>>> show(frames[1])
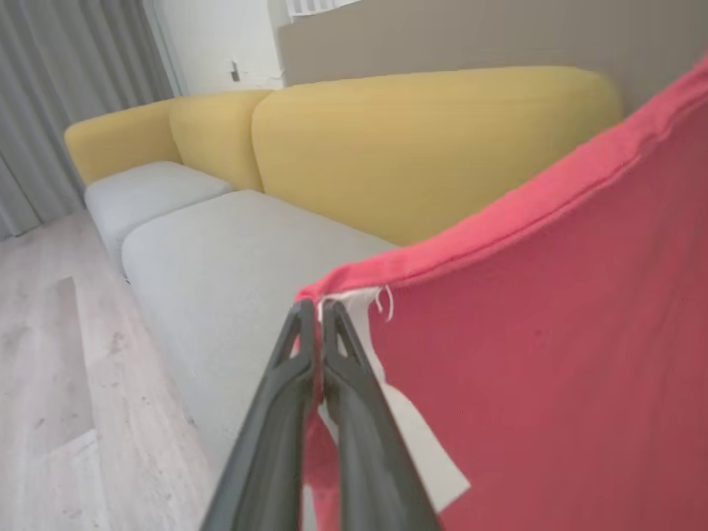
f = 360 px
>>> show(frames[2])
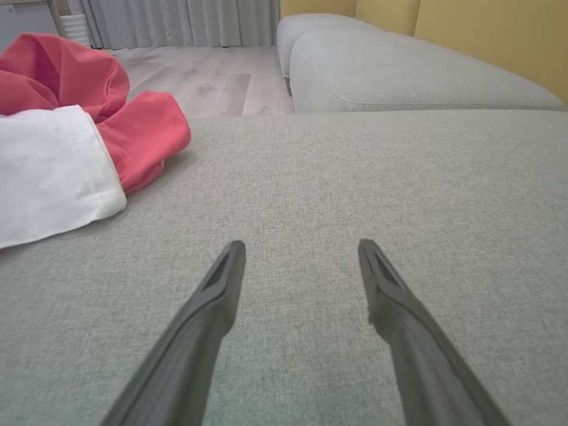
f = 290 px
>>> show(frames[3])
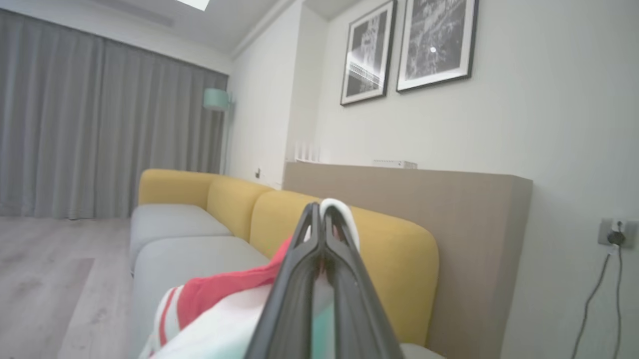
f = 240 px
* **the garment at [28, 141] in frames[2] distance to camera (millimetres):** 196
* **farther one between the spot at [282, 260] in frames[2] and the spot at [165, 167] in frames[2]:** spot at [165, 167] in frames[2]
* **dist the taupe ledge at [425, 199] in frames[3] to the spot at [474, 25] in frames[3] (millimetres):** 891
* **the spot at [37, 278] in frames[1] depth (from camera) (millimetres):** 1810
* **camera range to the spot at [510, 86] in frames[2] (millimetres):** 612
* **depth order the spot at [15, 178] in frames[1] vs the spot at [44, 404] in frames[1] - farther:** spot at [15, 178] in frames[1]
